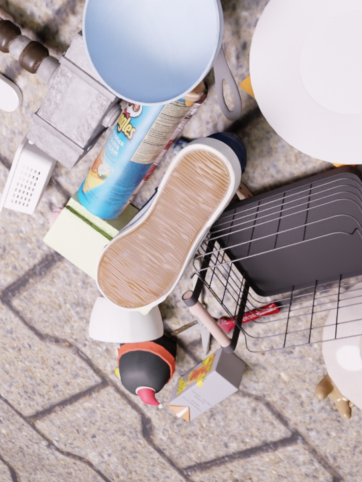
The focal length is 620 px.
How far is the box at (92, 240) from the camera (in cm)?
86.9
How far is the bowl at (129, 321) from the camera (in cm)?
95.3
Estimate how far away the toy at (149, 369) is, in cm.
99.3
